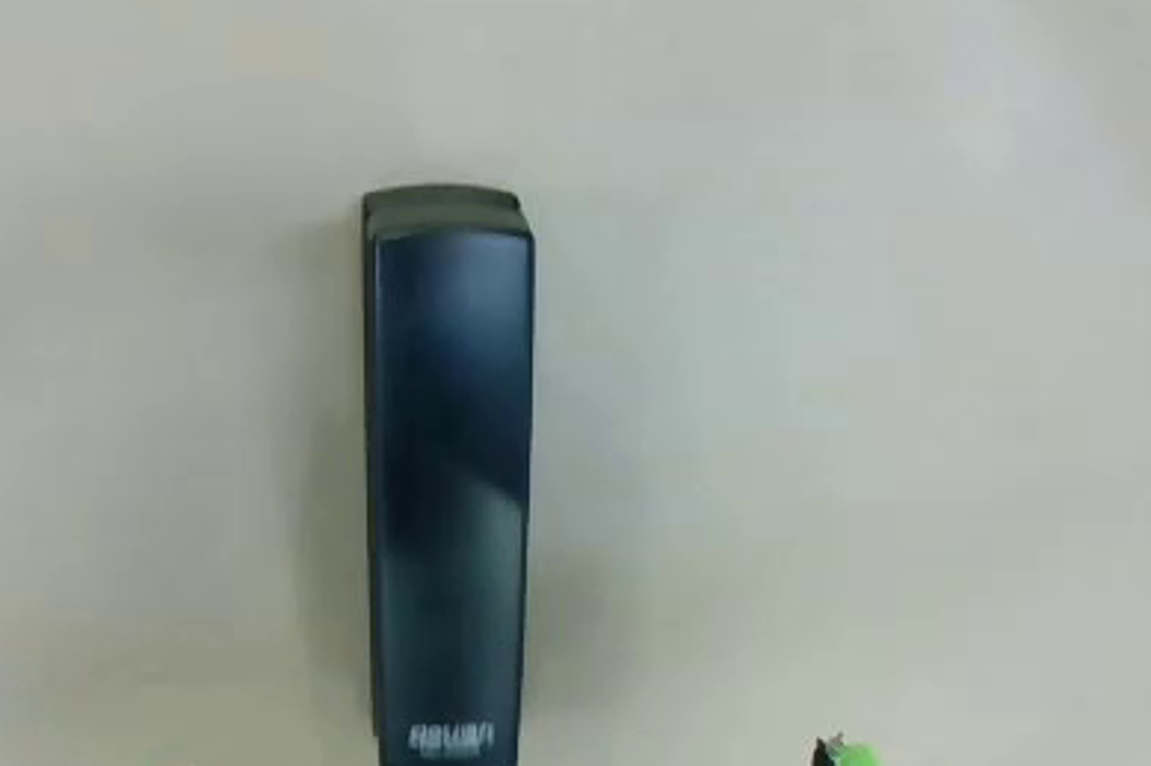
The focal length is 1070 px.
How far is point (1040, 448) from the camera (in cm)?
23.9
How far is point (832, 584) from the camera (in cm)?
24.3
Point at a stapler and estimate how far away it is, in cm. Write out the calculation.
Pixel: (448, 486)
Edges: (368, 485), (528, 485)
Apparent span = 528 - 368 = 160 px
Physical span ≈ 2.8 cm
Distance from the camera = focal length · physical span / apparent span = 1070 · 2.8 / 160 = 18.7 cm
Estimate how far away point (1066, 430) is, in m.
0.239
